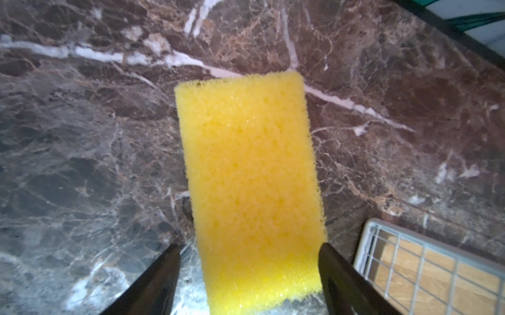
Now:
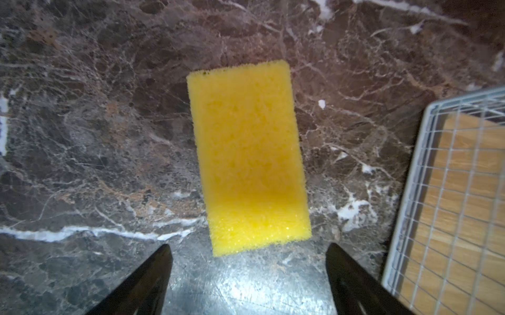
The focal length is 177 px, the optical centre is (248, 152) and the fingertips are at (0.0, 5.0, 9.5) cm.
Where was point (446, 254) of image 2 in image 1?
out of view
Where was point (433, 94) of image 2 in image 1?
[375, 205]
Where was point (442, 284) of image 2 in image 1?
out of view
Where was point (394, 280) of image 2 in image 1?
out of view
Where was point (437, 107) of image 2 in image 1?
[377, 227]
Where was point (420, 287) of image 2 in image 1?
out of view
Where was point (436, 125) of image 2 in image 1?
[374, 249]
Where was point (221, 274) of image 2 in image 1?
out of view
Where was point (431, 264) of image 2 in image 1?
out of view
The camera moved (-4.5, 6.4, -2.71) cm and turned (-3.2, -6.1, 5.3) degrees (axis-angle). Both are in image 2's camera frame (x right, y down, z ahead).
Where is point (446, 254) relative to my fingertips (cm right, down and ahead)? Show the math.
Same point in image 1: out of view, so can't triangulate
Estimated depth ≈ 13.4 cm
Right of the camera ≈ 15.0 cm
Down from the camera ≈ 7.2 cm
From the fingertips = (right, down, depth) - fingertips = (15.0, 7.2, 13.4) - (0.0, 5.0, 9.5) = (15.0, 2.2, 3.9) cm
If I closed now, would that point be between the fingertips? no
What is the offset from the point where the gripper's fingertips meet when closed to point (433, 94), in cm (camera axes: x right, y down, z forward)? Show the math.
Same point in image 1: (375, 205)
Lens distortion: small
Corrected for the turn = (375, 205) rotated by (3.2, 6.1, -5.3) degrees = (408, 185)
Parallax in y = 185 - 94 = 91 px
Pixels from centre = 185 - 152 = 33 px
Depth = (focal length · move down - pixels from centre · move ahead) / parallax = (177 · 6.4 - 33 · (-2.71)) / 91 = (1132.8 - (-89.43)) / 91 = 1222.23 / 91 = 13.4 cm
Right of the camera ≈ 14.1 cm
Down from the camera ≈ -4.1 cm
From the fingertips = (right, down, depth) - fingertips = (14.1, -4.1, 13.4) - (0.0, 5.0, 9.5) = (14.1, -9.1, 3.9) cm
If I closed now, would that point be between the fingertips? no
